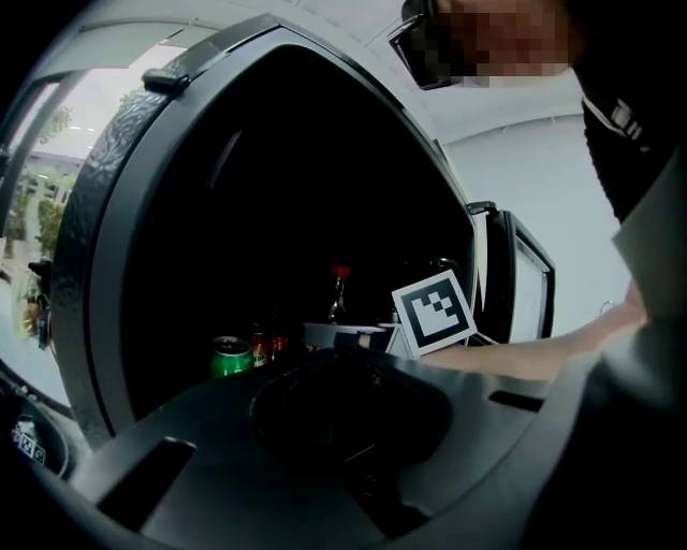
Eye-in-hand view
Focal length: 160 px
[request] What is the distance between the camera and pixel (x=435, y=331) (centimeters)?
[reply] About 12.5 cm.
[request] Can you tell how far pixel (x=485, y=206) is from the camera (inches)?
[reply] About 7.9 in.
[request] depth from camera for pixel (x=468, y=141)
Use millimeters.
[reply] About 1227 mm.
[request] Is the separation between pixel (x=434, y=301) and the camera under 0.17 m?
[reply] Yes.
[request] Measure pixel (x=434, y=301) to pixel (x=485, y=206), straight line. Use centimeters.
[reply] About 20.7 cm.
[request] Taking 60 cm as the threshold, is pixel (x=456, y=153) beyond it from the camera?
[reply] Yes.
